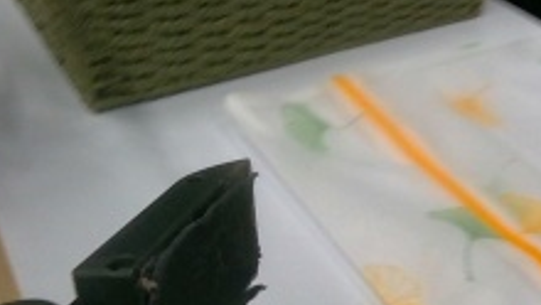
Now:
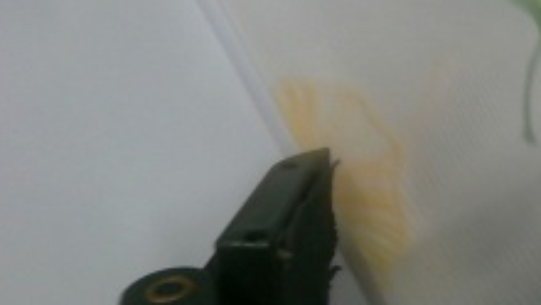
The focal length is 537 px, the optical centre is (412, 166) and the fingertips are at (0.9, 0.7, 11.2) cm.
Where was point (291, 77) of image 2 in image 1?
[369, 264]
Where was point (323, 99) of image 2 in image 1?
[383, 271]
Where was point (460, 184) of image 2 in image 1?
[444, 300]
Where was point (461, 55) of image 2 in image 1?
[435, 249]
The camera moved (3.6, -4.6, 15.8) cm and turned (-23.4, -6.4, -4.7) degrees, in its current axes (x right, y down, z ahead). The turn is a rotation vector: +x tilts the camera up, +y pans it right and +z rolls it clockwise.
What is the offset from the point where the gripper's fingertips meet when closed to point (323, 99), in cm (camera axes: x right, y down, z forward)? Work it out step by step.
Match in image 1: (383, 271)
Lens distortion: small
Corrected for the turn = (383, 271) rotated by (23.4, 6.4, 4.7) degrees = (444, 48)
Parallax in x = 444 - 323 = 121 px
Pixels from centre = 444 - 412 = 32 px
Depth = (focal length · move right - pixels from centre · move ahead) / parallax = (537 · 3.6 - 32 · 15.8) / 121 = (1933.2 - 505.6) / 121 = 1427.6 / 121 = 11.8 cm
Right of the camera = (x - centre x) · depth / focal length = (323 - 412) · 11.8 / 537 = -2.0 cm
Down from the camera = (y - centre y) · depth / focal length = (99 - 166) · 11.8 / 537 = -1.5 cm
Offset = (right, down, depth) - fingertips = (-2.0, -1.5, 11.8) - (0.9, 0.7, 11.2) = (-2.9, -2.2, 0.6) cm
Between the fingers? no
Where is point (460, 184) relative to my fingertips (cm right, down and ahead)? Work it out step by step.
Match in image 1: (444, 300)
Lens distortion: small
Corrected for the turn = (444, 300) rotated by (23.4, 6.4, 4.7) degrees = (502, 82)
Parallax in y = 82 - 184 = -102 px
Pixels from centre = 82 - 166 = -84 px
Depth = (focal length · move down - pixels from centre · move ahead) / parallax = (537 · (-4.6) - (-84) · 15.8) / (-102) = (-2470.2 - (-1327.2)) / (-102) = -1143 / (-102) = 11.2 cm
Right of the camera = (x - centre x) · depth / focal length = (460 - 412) · 11.2 / 537 = 1.0 cm
Down from the camera = (y - centre y) · depth / focal length = (184 - 166) · 11.2 / 537 = 0.4 cm
Offset = (right, down, depth) - fingertips = (1.0, 0.4, 11.2) - (0.9, 0.7, 11.2) = (0.1, -0.3, 0.0) cm
Between the fingers? yes
